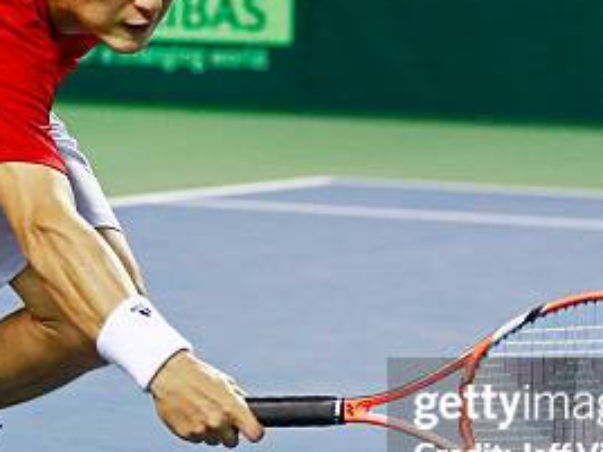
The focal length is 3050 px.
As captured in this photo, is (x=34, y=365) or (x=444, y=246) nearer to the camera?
(x=34, y=365)

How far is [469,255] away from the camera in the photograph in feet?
39.8

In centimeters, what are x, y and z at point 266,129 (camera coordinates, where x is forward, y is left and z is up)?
(1763, 20, 56)

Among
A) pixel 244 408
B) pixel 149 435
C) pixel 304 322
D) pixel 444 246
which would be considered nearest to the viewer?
pixel 244 408

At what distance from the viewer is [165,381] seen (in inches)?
194

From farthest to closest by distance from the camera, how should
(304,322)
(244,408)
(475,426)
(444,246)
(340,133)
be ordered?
(340,133)
(444,246)
(304,322)
(475,426)
(244,408)

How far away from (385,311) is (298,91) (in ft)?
25.7

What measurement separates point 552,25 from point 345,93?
4.54 feet

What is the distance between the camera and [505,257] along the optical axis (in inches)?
474

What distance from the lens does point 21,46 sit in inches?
218

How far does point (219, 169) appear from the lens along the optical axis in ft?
50.8

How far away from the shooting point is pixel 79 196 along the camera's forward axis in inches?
247

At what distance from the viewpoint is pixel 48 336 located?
20.5 ft

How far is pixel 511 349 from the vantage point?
7.63 meters

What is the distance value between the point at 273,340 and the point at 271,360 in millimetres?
402

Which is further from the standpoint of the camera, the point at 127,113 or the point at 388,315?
the point at 127,113

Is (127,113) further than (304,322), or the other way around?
(127,113)

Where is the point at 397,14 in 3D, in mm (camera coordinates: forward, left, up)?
(18037, -564, 1248)

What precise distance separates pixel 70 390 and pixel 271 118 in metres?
9.36

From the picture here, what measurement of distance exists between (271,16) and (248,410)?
1351 cm

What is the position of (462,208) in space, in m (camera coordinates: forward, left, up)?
(13.87, -0.73, 0.08)

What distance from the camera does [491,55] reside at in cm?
1789

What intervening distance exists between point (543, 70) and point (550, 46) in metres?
0.15
